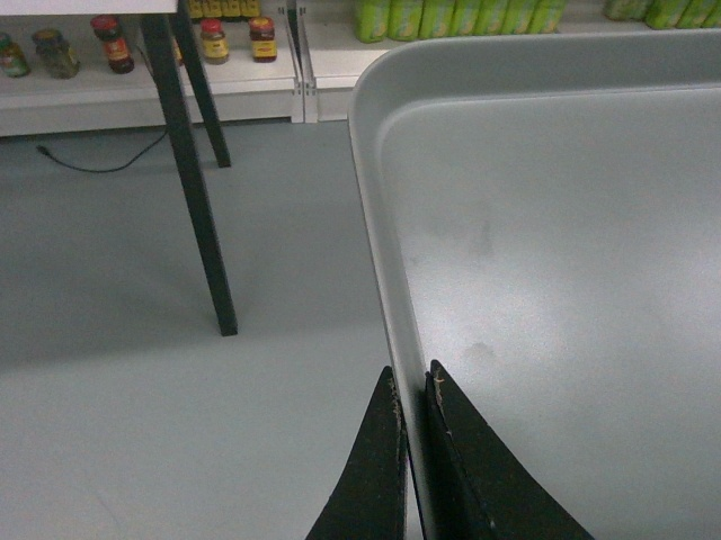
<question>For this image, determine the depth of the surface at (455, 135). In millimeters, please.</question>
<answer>135mm</answer>
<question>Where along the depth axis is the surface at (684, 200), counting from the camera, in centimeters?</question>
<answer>13.1cm</answer>
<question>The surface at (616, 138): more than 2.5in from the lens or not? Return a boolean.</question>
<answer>true</answer>
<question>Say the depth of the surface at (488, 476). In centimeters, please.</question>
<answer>6.7cm</answer>
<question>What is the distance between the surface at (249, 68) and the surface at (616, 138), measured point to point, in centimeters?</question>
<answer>138.1cm</answer>
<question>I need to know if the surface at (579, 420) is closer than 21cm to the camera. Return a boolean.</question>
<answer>true</answer>
